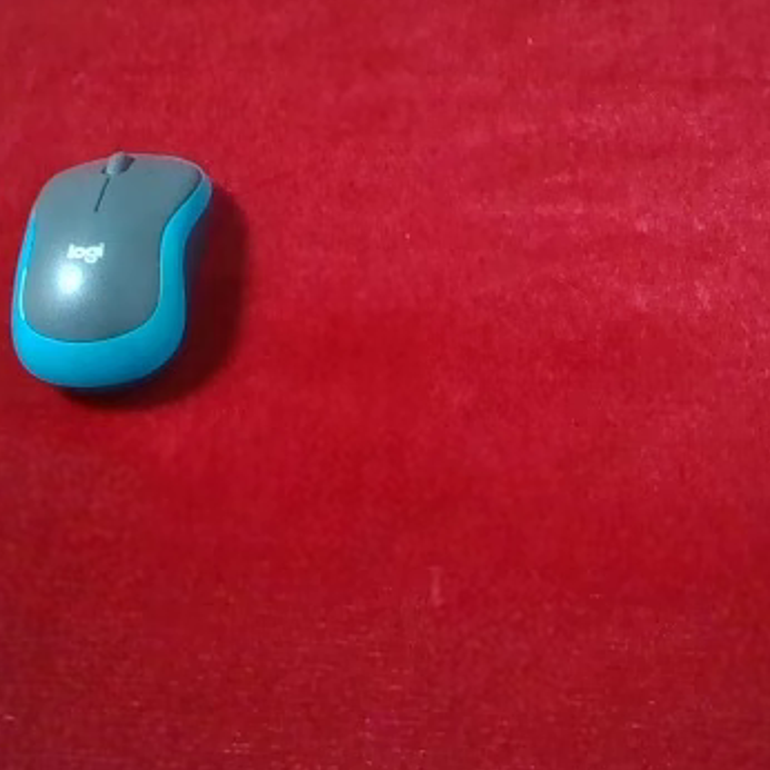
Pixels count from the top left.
### How much does the wrist need to advance for the fingertips to be even with the mouse (m)? Leave out the unit.
0.293

### need to line the fingers up with the mouse, which way, left or right?
left

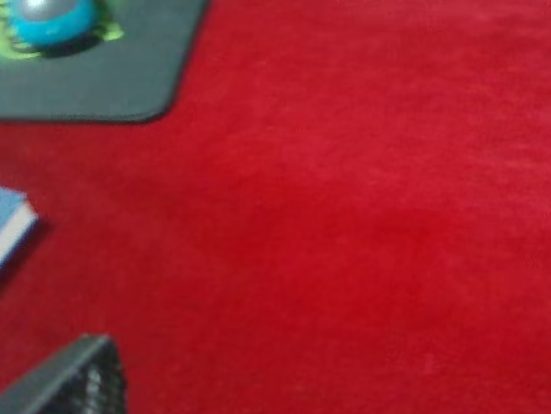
### How much does the wrist need to advance for the fingertips to be even with the slate-blue notebook (m)? Leave out the unit.
0.304

### need to line the fingers up with the slate-blue notebook, which way, left or right?
left

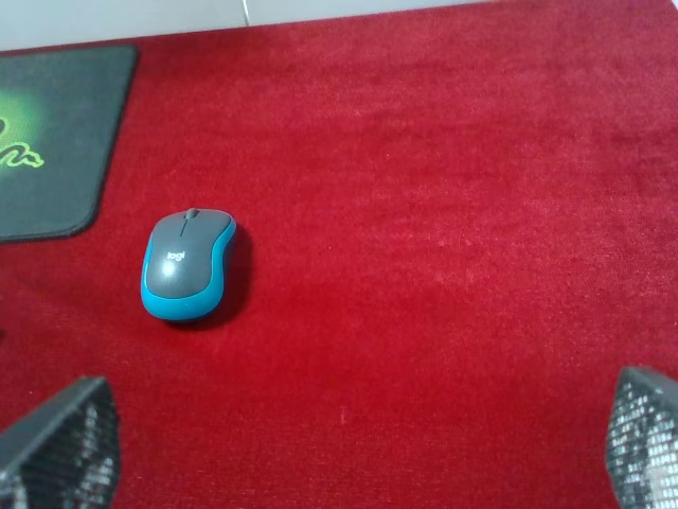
### How much does the wrist need to advance for the fingertips to be even with the mouse (m)? Leave out the unit.
0.298

### need to line the fingers up with the mouse, which way, left or right?
left

